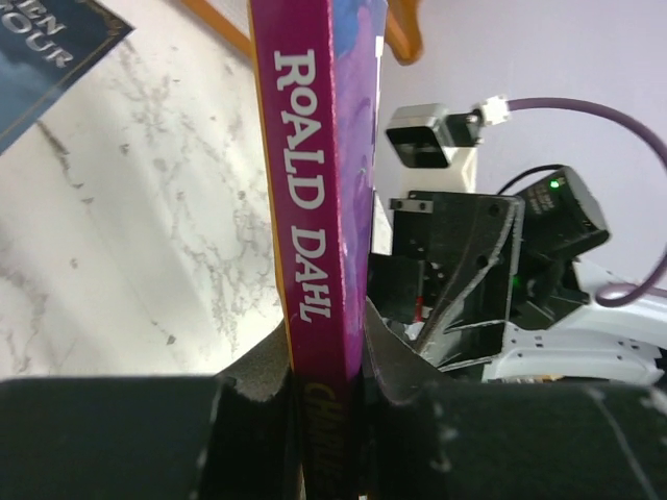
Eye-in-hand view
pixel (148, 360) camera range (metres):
0.294
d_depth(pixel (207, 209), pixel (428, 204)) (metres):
0.093
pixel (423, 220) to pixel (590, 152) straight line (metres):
0.520
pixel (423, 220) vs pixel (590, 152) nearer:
pixel (423, 220)
